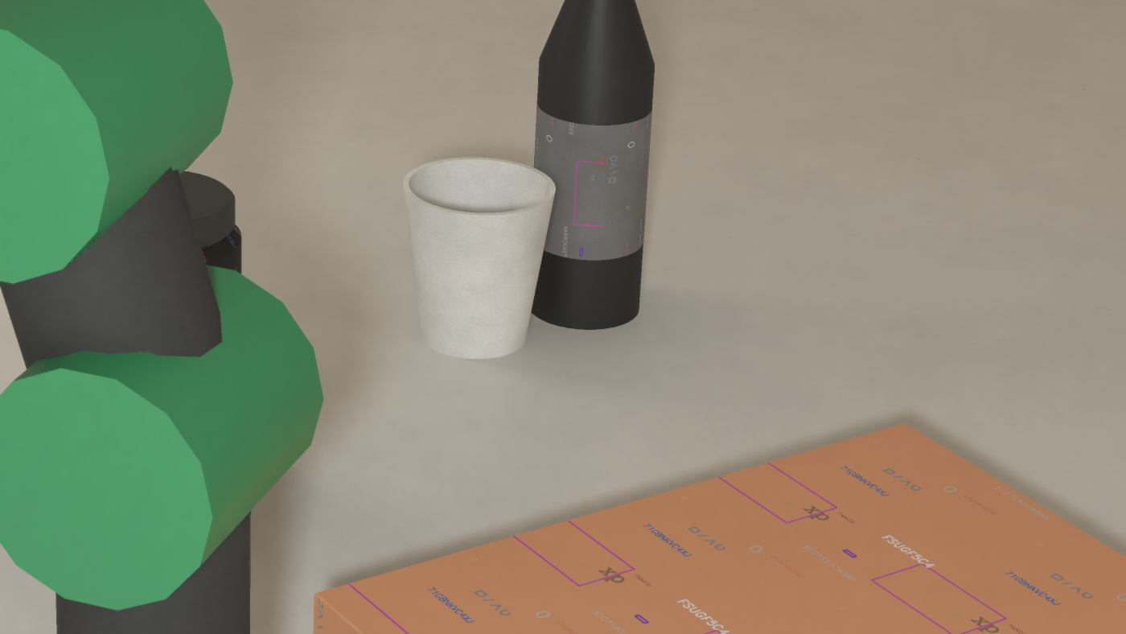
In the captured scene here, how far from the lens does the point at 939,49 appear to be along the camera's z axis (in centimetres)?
200.4

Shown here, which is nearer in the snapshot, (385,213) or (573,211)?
(573,211)

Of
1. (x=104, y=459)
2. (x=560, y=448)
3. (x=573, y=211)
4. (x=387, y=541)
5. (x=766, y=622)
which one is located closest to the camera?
(x=104, y=459)

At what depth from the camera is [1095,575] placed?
48.71 inches

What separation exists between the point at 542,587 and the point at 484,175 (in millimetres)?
396

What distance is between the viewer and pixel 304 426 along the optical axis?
1027 mm

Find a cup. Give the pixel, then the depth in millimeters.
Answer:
(476,251), 1496 millimeters

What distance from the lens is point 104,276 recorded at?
957 mm

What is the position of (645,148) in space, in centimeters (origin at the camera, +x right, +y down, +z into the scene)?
(4.3, -8.7, 154.6)

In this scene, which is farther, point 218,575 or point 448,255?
point 448,255

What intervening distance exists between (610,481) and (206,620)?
0.431 metres

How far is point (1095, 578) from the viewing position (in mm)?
1235

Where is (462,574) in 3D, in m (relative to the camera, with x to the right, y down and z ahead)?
(-0.041, 0.104, 1.213)

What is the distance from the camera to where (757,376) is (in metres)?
1.529

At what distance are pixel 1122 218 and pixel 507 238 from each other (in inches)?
17.14

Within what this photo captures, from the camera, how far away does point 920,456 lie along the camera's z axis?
1328 millimetres

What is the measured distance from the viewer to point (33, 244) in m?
0.938

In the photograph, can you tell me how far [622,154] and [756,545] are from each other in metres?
0.342
